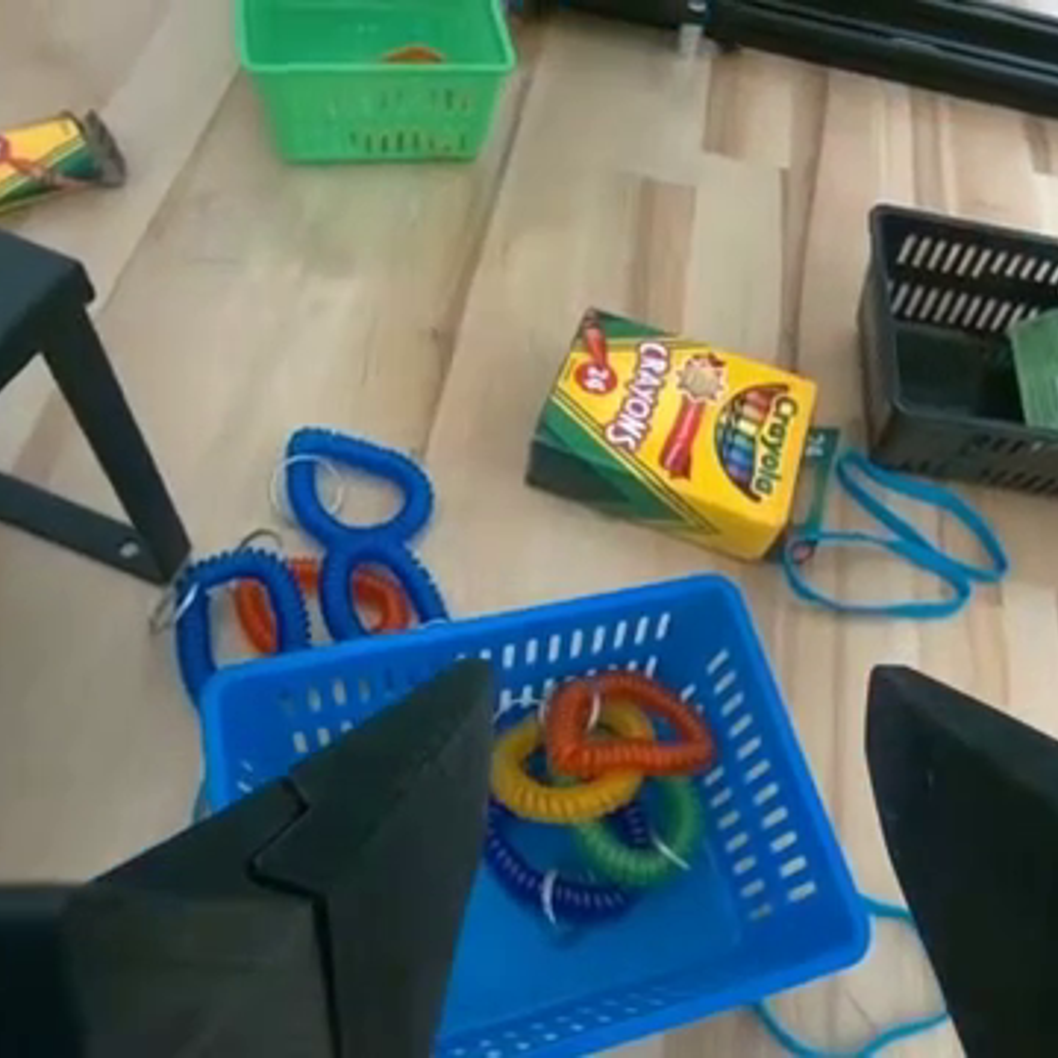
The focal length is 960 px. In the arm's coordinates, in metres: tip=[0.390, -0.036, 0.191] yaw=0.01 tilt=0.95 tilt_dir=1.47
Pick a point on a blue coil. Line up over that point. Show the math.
Blue coil: pixel (248, 562)
Spot straight below the gripper: (538, 974)
Error right in the picture ~ -0.102 m
Error up in the picture ~ 0.116 m
Picture right, in the arm's axes = (cos(yaw), sin(yaw)) = (cos(0.01), sin(0.01)) = (1.000, 0.010)
Picture up, in the arm's axes = (-sin(yaw), cos(yaw)) = (-0.010, 1.000)
Move = error right * picture right + error up * picture up = -0.102 * (1.000, 0.010) + 0.116 * (-0.010, 1.000) = (-0.103, 0.115) m
New position = tip + move = (0.390, -0.036) + (-0.103, 0.115) = (0.287, 0.079) m
Length of the move = sqrt((-0.103)**2 + 0.115**2) = 0.154 m
Lined up before the move (within 0.02 m)? 0.154 >= 0.02, so no
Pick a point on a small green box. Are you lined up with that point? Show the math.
Small green box: pixel (360, 107)
Spot straight below the gripper: (538, 974)
Error right in the picture ~ -0.098 m
Error up in the picture ~ 0.335 m
Picture right, in the arm's axes = (cos(yaw), sin(yaw)) = (cos(0.01), sin(0.01)) = (1.000, 0.010)
Picture up, in the arm's axes = (-sin(yaw), cos(yaw)) = (-0.010, 1.000)
Move = error right * picture right + error up * picture up = -0.098 * (1.000, 0.010) + 0.335 * (-0.010, 1.000) = (-0.101, 0.334) m
New position = tip + move = (0.390, -0.036) + (-0.101, 0.334) = (0.289, 0.298) m
Length of the move = sqrt((-0.101)**2 + 0.334**2) = 0.349 m
Lined up (within 0.02 m)? 0.349 >= 0.02, so no
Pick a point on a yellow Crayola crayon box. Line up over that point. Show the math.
Yellow Crayola crayon box: pixel (671, 421)
Spot straight below the gripper: (538, 974)
Error right in the picture ~ 0.038 m
Error up in the picture ~ 0.187 m
Picture right, in the arm's axes = (cos(yaw), sin(yaw)) = (cos(0.01), sin(0.01)) = (1.000, 0.010)
Picture up, in the arm's axes = (-sin(yaw), cos(yaw)) = (-0.010, 1.000)
Move = error right * picture right + error up * picture up = 0.038 * (1.000, 0.010) + 0.187 * (-0.010, 1.000) = (0.036, 0.187) m
New position = tip + move = (0.390, -0.036) + (0.036, 0.187) = (0.426, 0.151) m
Length of the move = sqrt(0.036**2 + 0.187**2) = 0.190 m
Lined up before the move (within 0.02 m)? 0.190 >= 0.02, so no
